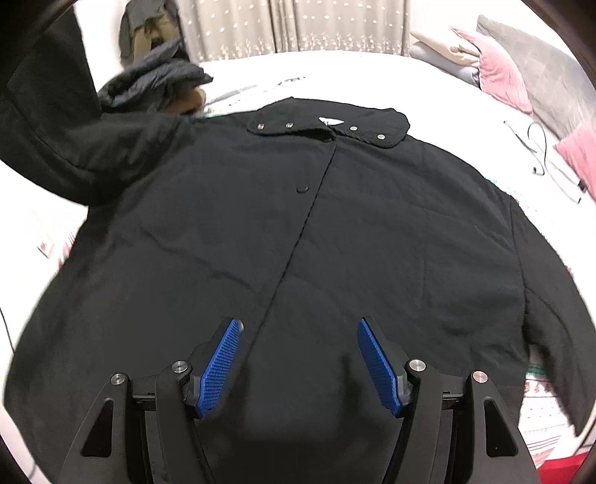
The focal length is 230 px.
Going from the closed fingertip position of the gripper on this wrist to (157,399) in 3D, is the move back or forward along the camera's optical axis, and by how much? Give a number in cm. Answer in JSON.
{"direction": "back", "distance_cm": 7.5}

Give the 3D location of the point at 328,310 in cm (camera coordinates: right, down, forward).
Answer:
(2.6, 4.6, 20.2)

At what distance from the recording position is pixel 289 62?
0.610m

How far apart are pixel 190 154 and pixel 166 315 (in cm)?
28.1

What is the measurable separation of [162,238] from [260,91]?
0.441 metres

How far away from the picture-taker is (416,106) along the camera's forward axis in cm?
40.0

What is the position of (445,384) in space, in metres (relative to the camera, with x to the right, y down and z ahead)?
(0.058, 0.050, 0.067)

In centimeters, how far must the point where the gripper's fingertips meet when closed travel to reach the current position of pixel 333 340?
7.2

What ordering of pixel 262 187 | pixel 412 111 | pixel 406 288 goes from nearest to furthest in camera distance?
1. pixel 406 288
2. pixel 262 187
3. pixel 412 111

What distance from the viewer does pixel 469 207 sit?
241mm

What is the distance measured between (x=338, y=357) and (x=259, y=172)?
253 mm

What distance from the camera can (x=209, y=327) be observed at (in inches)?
7.95

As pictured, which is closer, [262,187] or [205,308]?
[205,308]

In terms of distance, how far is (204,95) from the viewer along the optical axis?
1.385ft

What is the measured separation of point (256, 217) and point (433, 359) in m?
0.234

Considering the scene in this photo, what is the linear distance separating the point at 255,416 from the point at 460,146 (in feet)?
1.710

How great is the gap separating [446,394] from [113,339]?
0.314 meters

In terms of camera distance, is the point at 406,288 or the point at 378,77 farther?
the point at 378,77

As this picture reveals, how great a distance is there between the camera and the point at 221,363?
8.9 cm

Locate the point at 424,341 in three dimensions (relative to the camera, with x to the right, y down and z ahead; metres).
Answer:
(0.107, 0.070, 0.168)

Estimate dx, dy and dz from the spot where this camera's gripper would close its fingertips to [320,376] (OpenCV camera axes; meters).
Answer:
(0.016, 0.059, 0.041)

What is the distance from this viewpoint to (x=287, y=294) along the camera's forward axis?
0.214 meters

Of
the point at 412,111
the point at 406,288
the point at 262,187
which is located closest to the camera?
the point at 406,288

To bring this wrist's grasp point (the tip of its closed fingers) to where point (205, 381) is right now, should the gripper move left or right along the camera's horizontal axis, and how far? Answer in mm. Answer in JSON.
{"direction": "left", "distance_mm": 35}

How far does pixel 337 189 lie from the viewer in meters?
0.275

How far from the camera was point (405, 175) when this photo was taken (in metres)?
0.281

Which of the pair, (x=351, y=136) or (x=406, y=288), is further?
(x=351, y=136)
